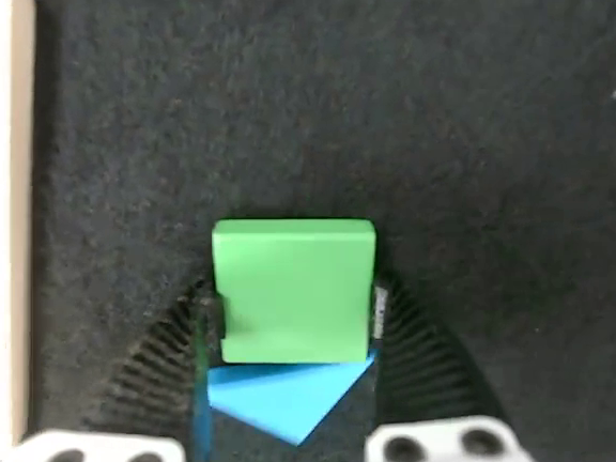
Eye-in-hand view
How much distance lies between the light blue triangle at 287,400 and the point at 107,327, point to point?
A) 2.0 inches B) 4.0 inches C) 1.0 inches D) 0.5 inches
A

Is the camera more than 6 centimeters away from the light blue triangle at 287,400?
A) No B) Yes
B

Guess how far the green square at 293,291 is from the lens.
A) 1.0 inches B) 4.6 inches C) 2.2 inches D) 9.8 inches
B

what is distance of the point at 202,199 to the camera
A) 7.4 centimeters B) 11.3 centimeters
B

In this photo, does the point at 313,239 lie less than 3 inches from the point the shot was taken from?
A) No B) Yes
A

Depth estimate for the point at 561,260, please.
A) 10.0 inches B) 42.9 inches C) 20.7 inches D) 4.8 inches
D

